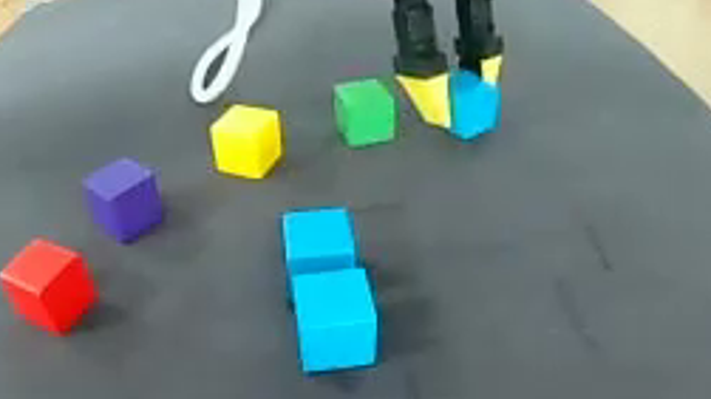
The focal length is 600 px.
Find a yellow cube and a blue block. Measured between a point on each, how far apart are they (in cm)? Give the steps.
Yellow cube: at (245, 140), depth ≈ 33.7 cm
Blue block: at (332, 304), depth ≈ 23.5 cm
Gap across the image ≈ 9.4 cm
Depth gap = 33.7 - 23.5 = 10.2 cm
Distance = √(gap across the image² + depth gap²) = √(9.4² + 10.2²) = 13.9 cm
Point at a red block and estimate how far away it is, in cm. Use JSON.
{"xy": [49, 290], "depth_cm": 25.2}
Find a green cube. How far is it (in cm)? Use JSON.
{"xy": [363, 100], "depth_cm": 35.9}
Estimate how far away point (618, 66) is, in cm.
45.2
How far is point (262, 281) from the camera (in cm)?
28.8
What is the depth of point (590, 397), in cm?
22.3
